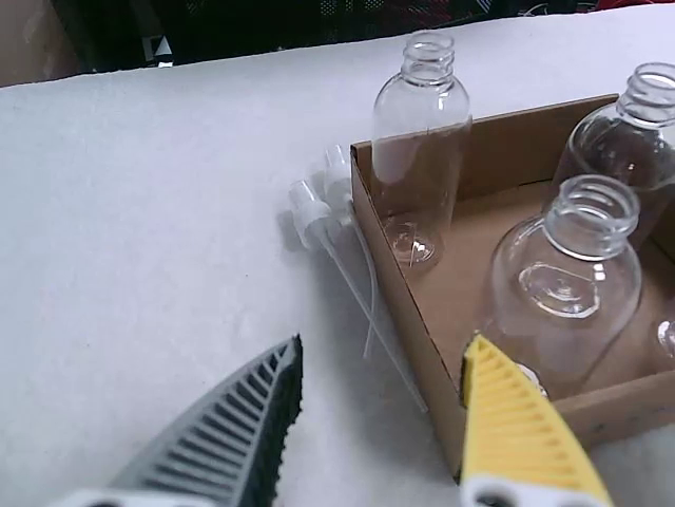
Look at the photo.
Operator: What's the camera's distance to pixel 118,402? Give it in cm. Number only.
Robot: 20.9
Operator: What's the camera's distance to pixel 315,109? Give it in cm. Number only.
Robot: 32.9
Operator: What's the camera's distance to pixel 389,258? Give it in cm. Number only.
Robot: 20.0
